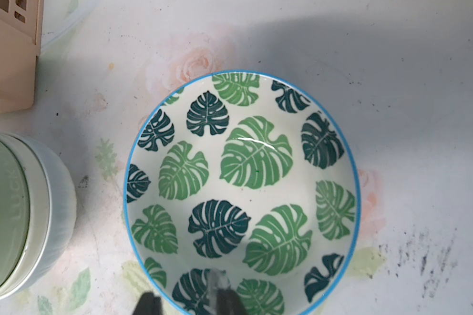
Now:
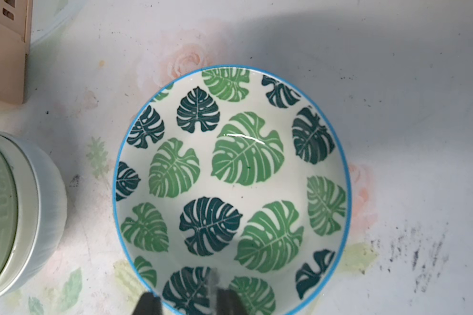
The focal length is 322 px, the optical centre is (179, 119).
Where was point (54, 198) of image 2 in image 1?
[64, 199]
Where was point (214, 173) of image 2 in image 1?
[223, 176]
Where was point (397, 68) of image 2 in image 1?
[406, 73]
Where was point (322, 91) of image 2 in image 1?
[331, 96]
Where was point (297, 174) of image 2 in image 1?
[306, 178]
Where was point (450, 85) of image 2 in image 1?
[460, 91]
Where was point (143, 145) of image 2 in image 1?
[153, 147]
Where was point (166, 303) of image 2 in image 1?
[173, 304]
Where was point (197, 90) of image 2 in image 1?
[207, 94]
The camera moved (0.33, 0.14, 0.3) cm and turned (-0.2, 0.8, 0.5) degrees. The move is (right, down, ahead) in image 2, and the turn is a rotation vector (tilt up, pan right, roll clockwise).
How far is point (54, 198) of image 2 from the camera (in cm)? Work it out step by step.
In image 1: (64, 199)
Lens distortion: small, but non-square pixels can throw off triangulation
Depth by eye ~ 24.0 cm
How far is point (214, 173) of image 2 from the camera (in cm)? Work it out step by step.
In image 1: (223, 176)
Lens distortion: small
Corrected for the turn = (223, 176) rotated by (0.2, -0.8, -0.5) degrees = (219, 174)
Parallax in x = 219 - 214 = 5 px, too small to triangulate
Depth by eye ~ 21.8 cm
